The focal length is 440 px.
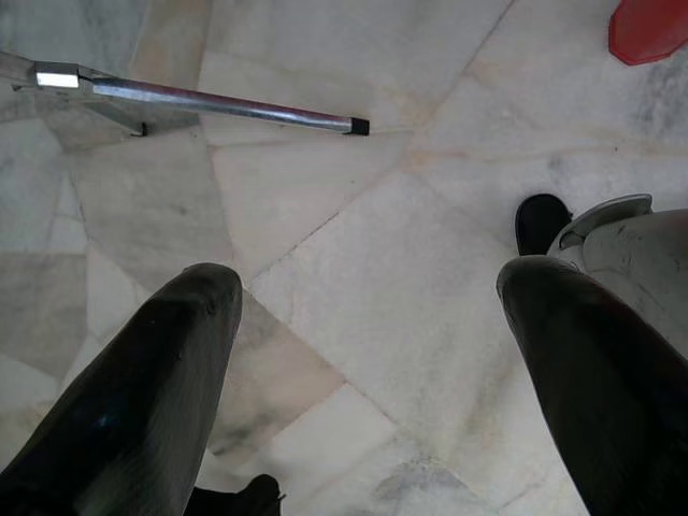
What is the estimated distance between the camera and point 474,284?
626 millimetres

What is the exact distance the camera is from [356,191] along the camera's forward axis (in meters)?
0.65

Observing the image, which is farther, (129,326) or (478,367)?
(478,367)

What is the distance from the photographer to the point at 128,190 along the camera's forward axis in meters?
0.77

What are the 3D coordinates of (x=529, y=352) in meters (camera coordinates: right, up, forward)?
(0.037, -0.019, 0.089)

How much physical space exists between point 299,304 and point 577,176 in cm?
44.4

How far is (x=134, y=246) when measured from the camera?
78.8cm

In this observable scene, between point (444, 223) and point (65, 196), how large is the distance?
2.329 ft

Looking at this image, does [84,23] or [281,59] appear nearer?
[281,59]

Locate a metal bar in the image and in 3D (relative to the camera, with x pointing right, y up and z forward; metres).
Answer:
(204,99), at (-0.157, 0.172, 0.475)

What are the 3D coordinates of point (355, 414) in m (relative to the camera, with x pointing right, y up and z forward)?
(0.011, -0.253, 0.699)

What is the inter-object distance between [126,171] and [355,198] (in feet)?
1.39

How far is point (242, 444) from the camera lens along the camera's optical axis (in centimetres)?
77.3

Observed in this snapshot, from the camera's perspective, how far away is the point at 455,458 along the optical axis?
0.66m

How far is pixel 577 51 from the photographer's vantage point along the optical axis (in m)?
0.56

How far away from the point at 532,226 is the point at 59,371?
37.23 inches

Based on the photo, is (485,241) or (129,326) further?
(485,241)

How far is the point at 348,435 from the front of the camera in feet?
2.32
